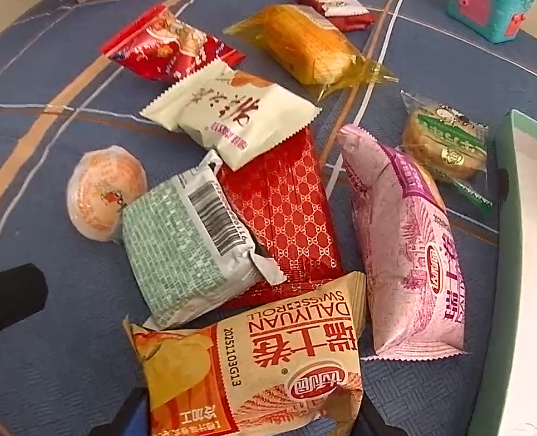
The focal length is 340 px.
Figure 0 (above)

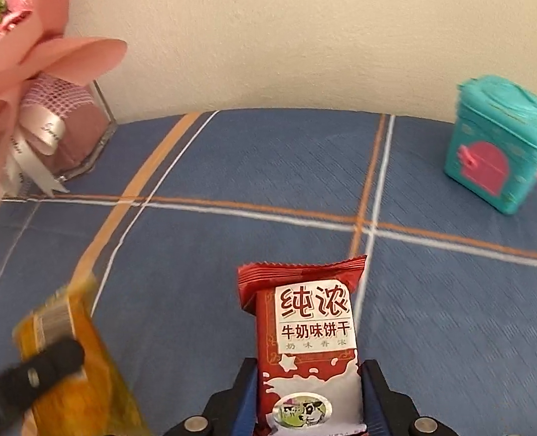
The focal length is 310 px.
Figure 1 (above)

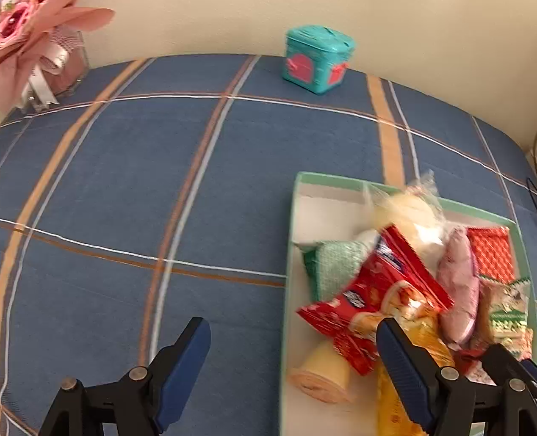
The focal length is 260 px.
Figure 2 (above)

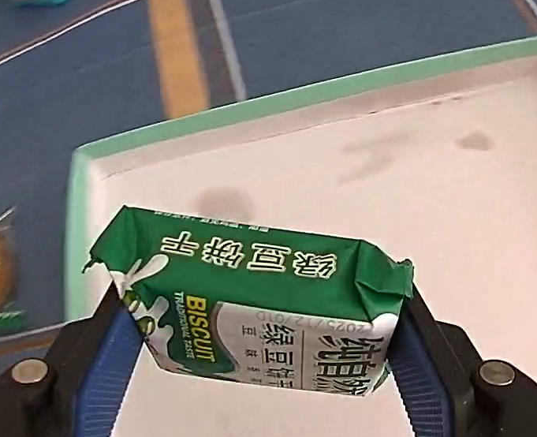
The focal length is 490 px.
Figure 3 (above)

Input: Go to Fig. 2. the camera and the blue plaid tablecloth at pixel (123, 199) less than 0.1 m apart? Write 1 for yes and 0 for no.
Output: 0
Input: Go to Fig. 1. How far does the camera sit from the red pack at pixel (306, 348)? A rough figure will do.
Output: approximately 0.10 m
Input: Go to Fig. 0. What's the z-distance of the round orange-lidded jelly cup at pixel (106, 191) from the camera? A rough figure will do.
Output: approximately 0.16 m
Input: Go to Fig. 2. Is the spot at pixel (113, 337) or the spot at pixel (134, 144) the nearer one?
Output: the spot at pixel (113, 337)
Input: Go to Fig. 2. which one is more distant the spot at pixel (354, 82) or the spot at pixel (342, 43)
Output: the spot at pixel (354, 82)
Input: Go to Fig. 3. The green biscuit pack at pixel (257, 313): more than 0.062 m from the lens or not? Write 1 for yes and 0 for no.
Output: 1
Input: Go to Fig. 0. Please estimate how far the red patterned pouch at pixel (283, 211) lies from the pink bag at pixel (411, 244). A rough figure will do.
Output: approximately 0.07 m
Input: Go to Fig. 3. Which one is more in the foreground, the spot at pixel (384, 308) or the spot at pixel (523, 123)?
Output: the spot at pixel (384, 308)
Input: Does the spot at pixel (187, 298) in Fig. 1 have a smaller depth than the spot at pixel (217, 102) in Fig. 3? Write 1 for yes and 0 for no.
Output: 1
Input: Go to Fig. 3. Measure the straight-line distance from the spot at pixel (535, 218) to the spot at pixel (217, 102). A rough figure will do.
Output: approximately 0.19 m
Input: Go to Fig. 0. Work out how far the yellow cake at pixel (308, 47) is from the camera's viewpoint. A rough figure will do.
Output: approximately 0.20 m
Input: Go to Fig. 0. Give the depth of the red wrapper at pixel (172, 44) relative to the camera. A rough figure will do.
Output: approximately 0.21 m
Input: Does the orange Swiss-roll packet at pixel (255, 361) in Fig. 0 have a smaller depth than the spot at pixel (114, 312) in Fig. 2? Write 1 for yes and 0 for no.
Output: 1
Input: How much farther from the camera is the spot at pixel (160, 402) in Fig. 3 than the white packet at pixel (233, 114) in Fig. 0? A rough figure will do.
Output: 0.05 m
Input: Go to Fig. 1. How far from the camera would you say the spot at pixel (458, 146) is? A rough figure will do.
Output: approximately 0.20 m
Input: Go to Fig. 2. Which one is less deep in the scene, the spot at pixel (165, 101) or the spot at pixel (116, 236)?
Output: the spot at pixel (116, 236)
